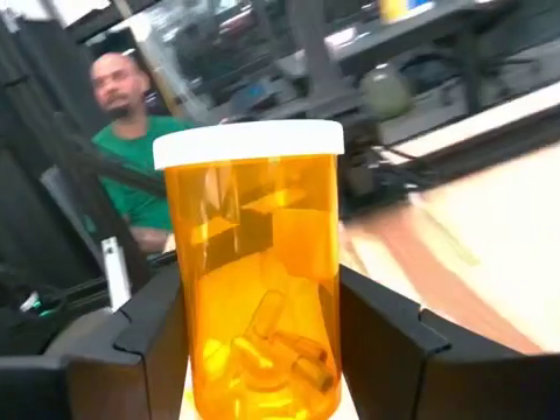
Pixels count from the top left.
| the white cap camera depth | 0.073m |
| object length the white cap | 0.041m |
